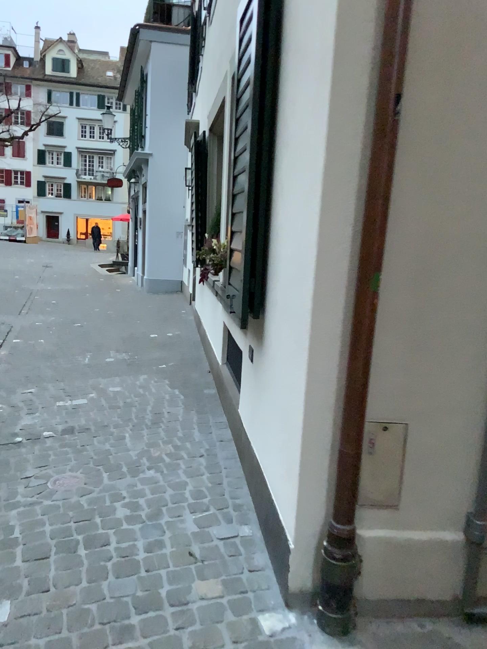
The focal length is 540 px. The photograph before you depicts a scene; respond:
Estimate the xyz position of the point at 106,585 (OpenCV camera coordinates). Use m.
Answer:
(-0.49, 0.97, 1.93)

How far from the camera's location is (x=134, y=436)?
3301 mm

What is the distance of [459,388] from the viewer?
1.72 metres

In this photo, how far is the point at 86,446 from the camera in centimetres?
314

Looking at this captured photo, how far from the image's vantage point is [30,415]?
366 cm

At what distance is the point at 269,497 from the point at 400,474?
1.93 feet

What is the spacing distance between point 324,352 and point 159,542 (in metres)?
1.13

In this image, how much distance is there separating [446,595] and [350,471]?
59cm

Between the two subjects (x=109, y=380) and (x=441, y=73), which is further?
(x=109, y=380)

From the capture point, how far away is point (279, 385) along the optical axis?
2.10 meters

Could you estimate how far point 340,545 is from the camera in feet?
5.54

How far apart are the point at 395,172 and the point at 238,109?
106 cm

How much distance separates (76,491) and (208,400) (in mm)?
1500

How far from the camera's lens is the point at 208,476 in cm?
280

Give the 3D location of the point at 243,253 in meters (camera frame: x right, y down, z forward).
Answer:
(0.00, -0.29, 2.42)

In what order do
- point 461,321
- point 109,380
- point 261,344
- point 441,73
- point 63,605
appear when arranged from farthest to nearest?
point 109,380
point 261,344
point 63,605
point 461,321
point 441,73

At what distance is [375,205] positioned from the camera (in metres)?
1.54

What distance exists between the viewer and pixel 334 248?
1.62 m

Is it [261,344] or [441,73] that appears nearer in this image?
[441,73]

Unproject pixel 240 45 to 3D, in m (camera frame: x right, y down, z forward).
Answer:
(-0.01, -1.17, 2.31)

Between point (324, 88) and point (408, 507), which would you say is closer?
point (324, 88)

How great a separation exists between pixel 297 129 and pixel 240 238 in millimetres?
601

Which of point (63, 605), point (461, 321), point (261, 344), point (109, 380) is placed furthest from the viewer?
point (109, 380)
